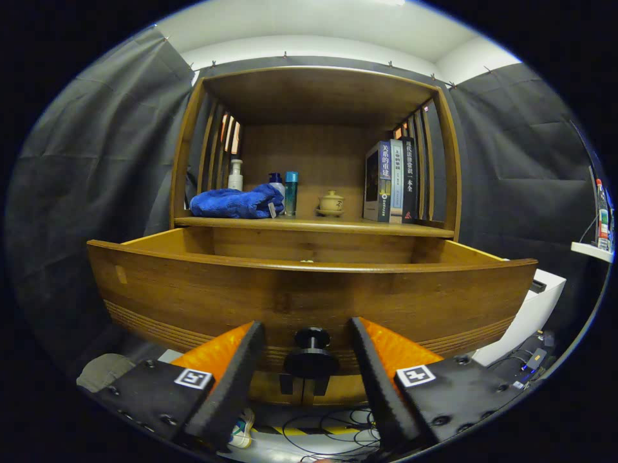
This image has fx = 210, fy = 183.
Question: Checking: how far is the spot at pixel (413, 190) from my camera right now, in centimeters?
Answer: 53 cm

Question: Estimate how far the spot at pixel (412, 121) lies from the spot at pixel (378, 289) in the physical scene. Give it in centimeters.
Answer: 63 cm

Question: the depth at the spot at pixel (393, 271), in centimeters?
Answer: 15 cm

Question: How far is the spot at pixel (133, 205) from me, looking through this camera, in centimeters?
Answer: 77 cm

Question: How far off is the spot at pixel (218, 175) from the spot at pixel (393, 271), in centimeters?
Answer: 58 cm

